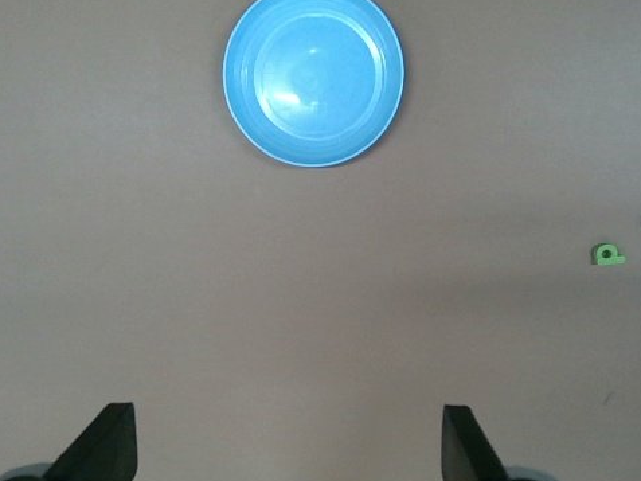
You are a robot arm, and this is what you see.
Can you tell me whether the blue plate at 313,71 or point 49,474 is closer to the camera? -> point 49,474
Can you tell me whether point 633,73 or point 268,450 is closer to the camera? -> point 633,73
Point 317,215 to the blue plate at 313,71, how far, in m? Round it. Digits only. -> 0.16
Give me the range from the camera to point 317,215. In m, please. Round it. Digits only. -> 0.62
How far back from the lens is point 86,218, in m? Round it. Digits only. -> 0.63
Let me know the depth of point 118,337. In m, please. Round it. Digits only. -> 0.66
